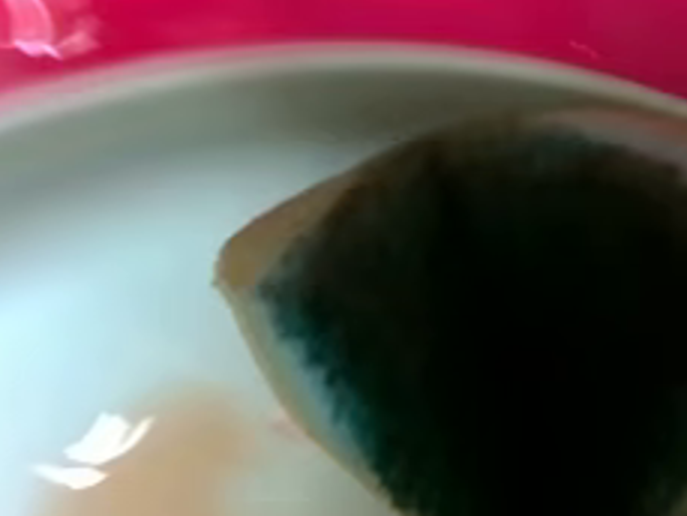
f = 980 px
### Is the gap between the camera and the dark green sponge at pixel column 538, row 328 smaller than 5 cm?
no

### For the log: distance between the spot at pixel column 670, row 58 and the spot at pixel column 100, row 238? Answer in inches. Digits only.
2.6

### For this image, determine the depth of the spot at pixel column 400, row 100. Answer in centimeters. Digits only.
9.9

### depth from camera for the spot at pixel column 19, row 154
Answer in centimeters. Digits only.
10.1

